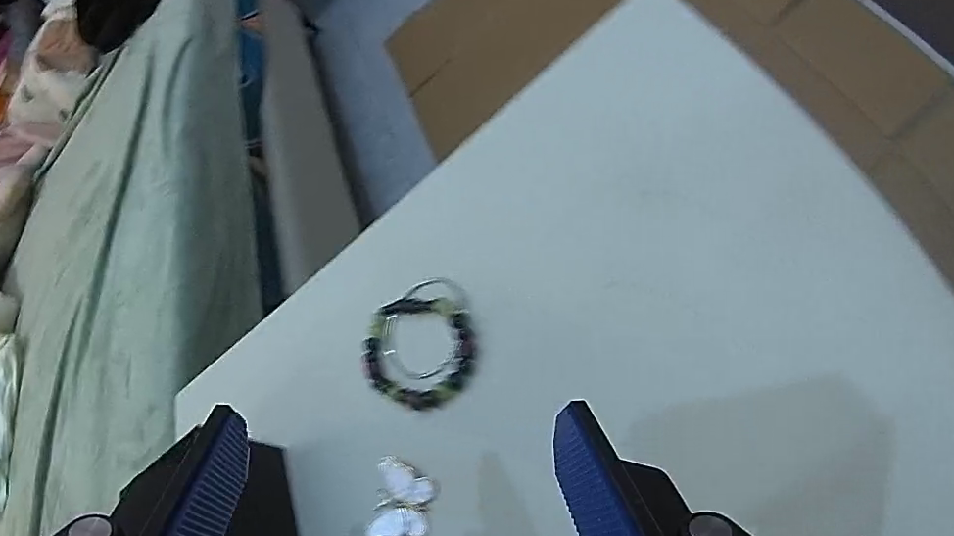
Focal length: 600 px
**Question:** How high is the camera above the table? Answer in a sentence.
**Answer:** It's 212 millimetres up.

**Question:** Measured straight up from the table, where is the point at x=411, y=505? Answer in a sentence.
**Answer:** It's 0 millimetres up.

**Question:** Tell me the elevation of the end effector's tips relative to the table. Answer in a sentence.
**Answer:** The tips are 116 millimetres up.

